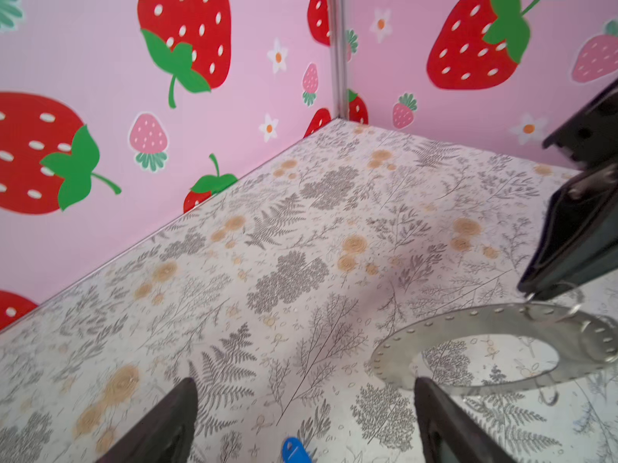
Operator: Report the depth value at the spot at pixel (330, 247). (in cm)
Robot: roughly 43.2cm
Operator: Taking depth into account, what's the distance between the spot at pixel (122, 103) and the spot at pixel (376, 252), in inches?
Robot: roughly 19.1in
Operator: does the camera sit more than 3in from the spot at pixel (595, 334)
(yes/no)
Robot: yes
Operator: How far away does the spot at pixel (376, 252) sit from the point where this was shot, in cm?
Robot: roughly 41.1cm
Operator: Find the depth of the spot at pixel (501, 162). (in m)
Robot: roughly 0.535m
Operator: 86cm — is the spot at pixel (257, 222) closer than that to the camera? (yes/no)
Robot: yes
